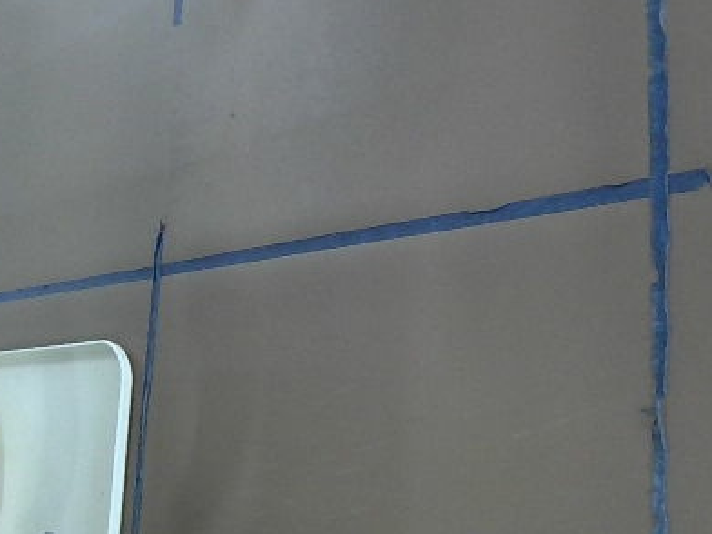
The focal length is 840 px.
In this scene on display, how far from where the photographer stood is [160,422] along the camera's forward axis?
2.058 ft

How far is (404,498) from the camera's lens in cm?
47.1

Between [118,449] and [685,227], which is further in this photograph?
[118,449]

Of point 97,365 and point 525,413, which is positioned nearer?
point 525,413

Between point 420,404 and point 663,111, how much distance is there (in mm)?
202

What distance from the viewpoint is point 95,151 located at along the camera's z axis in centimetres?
76.0

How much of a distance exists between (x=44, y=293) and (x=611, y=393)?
21.67 inches

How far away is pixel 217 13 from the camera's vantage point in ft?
2.22

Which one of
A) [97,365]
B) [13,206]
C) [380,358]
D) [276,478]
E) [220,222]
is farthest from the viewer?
[13,206]

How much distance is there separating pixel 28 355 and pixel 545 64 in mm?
531

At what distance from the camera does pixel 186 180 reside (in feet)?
2.18

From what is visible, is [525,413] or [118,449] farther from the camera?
[118,449]

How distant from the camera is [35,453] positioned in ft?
2.39

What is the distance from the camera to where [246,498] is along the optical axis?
55.3 centimetres

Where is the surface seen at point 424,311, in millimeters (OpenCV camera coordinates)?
(40, 26, 488)

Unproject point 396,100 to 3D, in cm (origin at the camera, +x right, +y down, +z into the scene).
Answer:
(2.6, -10.4, 53.5)

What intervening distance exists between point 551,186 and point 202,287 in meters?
0.29

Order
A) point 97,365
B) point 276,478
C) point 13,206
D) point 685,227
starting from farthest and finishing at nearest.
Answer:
point 13,206 > point 97,365 > point 276,478 > point 685,227

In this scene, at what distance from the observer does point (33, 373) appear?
0.76 m

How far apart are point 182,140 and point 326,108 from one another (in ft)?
0.51

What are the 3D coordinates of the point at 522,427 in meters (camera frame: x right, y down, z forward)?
(0.087, 0.084, 0.431)

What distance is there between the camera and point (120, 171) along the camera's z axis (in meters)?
0.72

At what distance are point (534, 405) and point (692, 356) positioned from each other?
84mm
